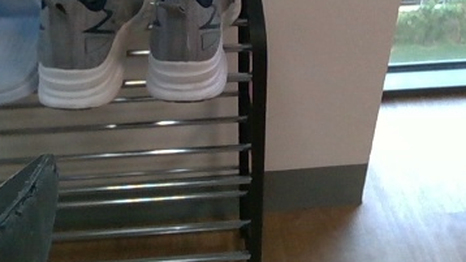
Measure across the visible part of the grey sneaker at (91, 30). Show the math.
Real span ≈ 8.8 cm
Endpoints: (40, 20), (127, 38)
Span in the image = sqrt((127 - 40)^2 + (38 - 20)^2) = 89 px
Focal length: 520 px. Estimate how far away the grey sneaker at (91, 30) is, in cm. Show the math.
Depth = focal length * real span / span in the image = 520 * 8.8 / 89 = 51.4 cm
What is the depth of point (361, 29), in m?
0.729
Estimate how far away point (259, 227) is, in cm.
71.1
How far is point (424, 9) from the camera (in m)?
1.258
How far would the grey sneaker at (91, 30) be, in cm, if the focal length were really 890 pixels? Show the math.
Depth = focal length * real span / span in the image = 890 * 8.8 / 89 = 88.0 cm
